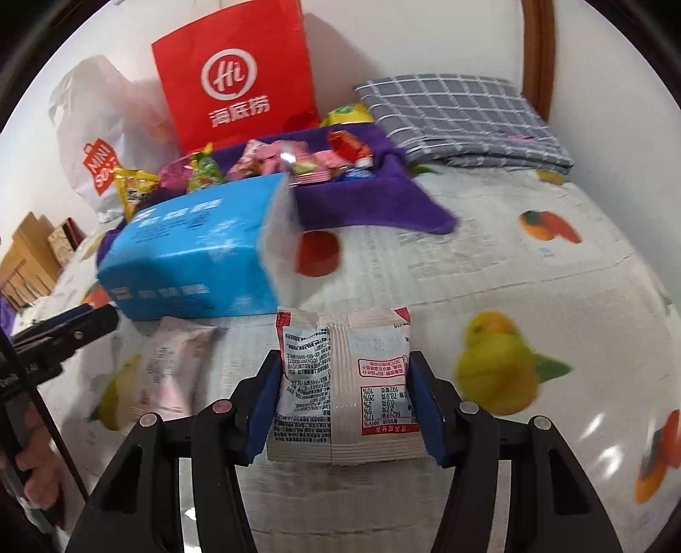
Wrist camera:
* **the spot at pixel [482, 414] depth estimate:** 7 centimetres
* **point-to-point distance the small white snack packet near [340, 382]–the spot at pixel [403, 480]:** 5 centimetres
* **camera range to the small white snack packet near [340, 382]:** 10 centimetres
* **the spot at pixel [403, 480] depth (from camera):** 9 centimetres
